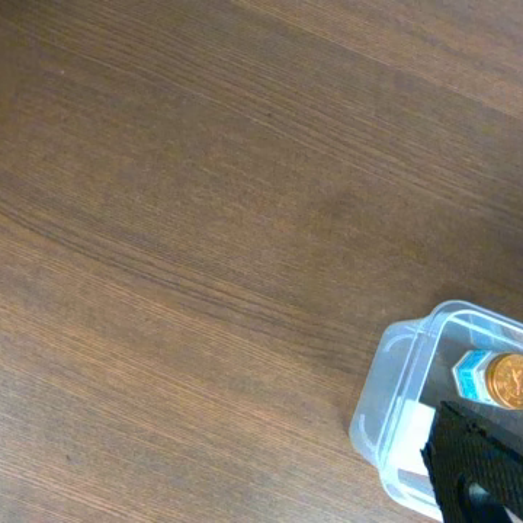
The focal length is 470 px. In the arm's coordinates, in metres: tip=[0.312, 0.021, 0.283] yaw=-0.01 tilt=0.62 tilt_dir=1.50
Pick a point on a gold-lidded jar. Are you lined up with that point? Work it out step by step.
Gold-lidded jar: at (515, 375)
Going straight down, the gripper lands at: (186, 361)
Offset right in the picture ≈ 0.238 m
Offset up in the picture ≈ -0.006 m
Picture right, in the arm's axes = (cos(yaw), sin(yaw)) = (cos(-0.01), sin(-0.01)) = (1.000, -0.010)
Picture up, in the arm's axes = (-sin(yaw), cos(yaw)) = (0.010, 1.000)
Move = offset right × picture right + offset up × picture up = 0.238 × (1.000, -0.010) + (-0.006) × (0.010, 1.000) = (0.238, -0.008) m
New position = tip + move = (0.312, 0.021) + (0.238, -0.008) = (0.550, 0.013) m
Length of the move = √(0.238² + (-0.008)²) = 0.238 m
Lined up (within 0.02 m)? 0.238 ≥ 0.02, so no
